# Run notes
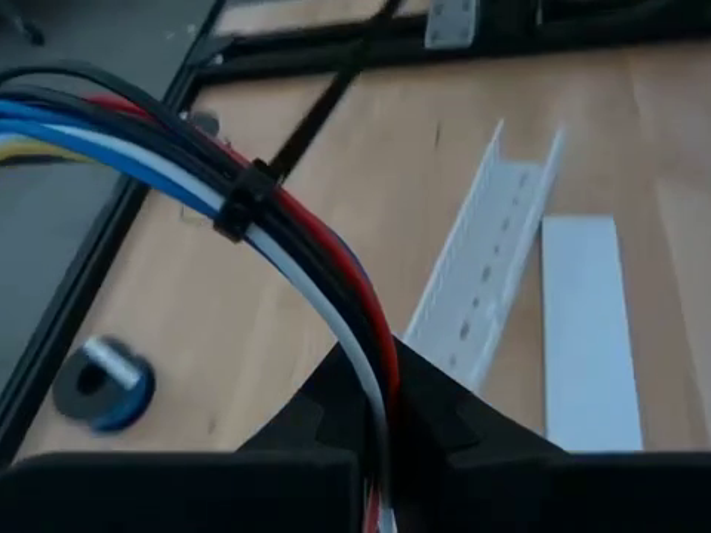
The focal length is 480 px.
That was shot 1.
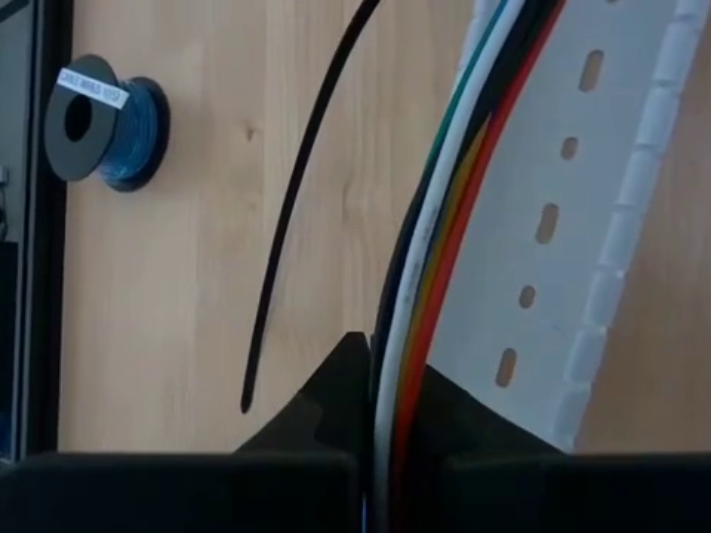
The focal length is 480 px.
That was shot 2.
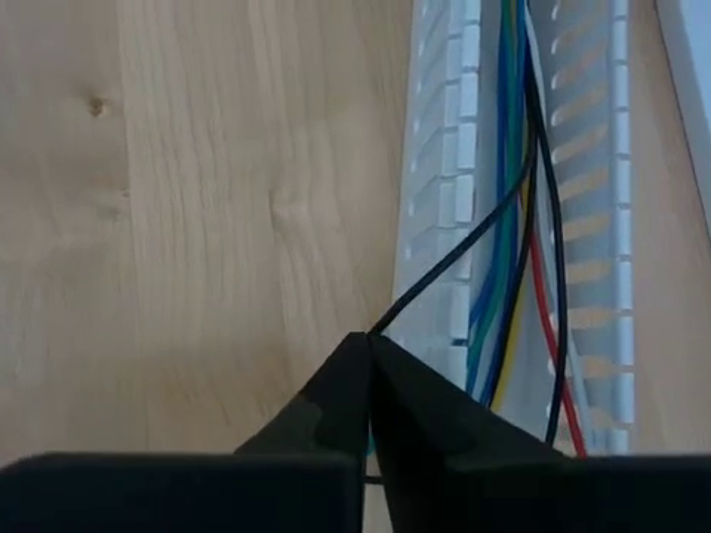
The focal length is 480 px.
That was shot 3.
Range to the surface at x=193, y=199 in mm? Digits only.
152
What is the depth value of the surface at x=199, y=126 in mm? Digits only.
157
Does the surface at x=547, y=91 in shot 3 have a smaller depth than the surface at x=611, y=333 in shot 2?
nope
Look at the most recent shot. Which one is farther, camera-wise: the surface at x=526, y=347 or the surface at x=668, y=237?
surface at x=668, y=237
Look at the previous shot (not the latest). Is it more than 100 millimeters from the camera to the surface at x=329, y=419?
nope
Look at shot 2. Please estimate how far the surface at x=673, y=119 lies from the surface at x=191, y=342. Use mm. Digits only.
220
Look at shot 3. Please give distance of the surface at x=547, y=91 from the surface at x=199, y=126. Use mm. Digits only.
124
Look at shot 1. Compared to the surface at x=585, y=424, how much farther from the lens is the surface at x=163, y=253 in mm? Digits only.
153
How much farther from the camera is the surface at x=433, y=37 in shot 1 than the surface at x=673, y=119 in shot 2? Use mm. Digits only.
369
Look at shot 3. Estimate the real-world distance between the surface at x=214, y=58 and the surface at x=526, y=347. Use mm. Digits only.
144
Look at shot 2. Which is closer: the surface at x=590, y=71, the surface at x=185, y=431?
surface at x=590, y=71
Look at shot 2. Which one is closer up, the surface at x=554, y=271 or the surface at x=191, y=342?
surface at x=554, y=271
